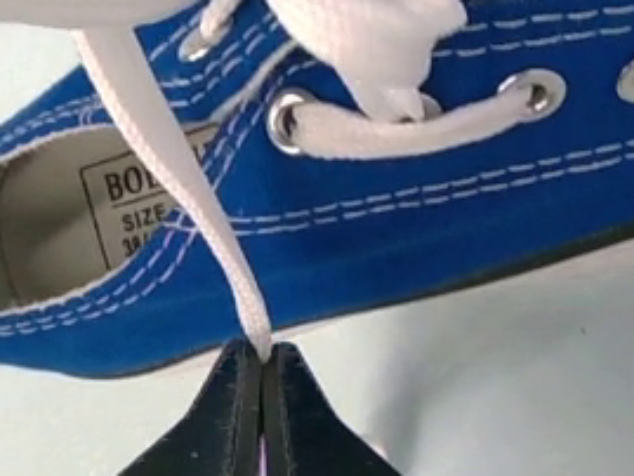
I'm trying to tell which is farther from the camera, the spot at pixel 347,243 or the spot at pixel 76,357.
the spot at pixel 76,357

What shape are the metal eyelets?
The metal eyelets are round, like small rings.

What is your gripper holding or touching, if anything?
Your gripper is holding the end of a white shoelace.

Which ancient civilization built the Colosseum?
the Romans

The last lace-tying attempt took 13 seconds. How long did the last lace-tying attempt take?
It took 13 seconds.

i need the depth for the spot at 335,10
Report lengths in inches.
roughly 3.9 inches

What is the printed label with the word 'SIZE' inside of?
the blue shoe

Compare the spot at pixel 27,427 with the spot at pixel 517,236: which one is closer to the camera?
the spot at pixel 517,236

